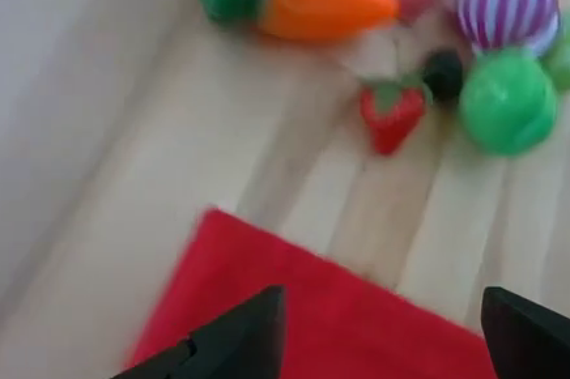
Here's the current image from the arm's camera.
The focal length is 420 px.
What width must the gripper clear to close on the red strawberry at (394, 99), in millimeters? 32
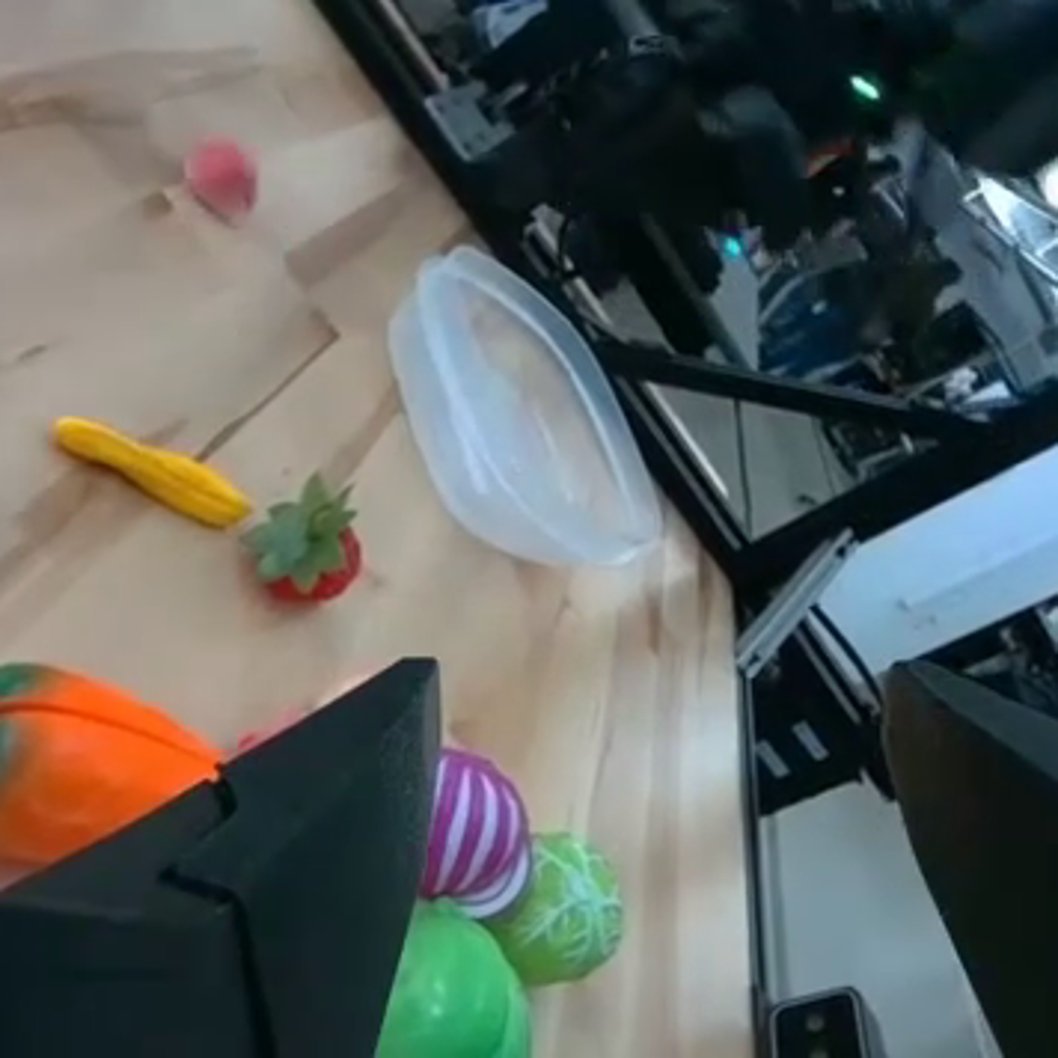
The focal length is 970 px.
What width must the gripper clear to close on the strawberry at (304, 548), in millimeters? 39
